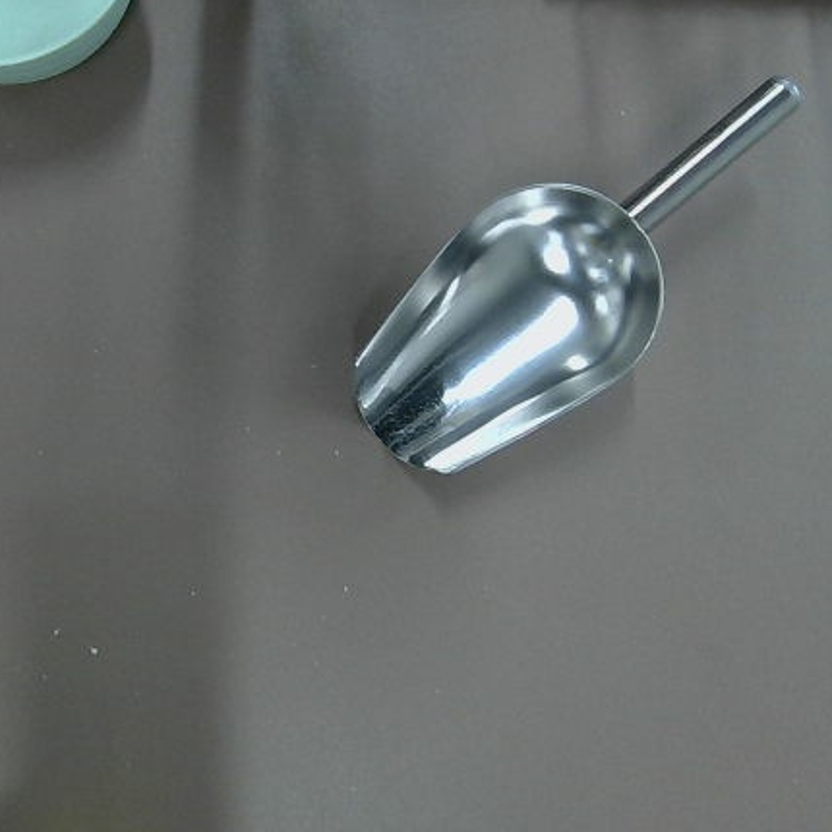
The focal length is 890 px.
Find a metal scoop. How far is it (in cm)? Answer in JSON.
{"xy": [533, 310], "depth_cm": 41.2}
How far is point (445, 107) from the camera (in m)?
0.455
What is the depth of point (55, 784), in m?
0.399
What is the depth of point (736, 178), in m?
0.449
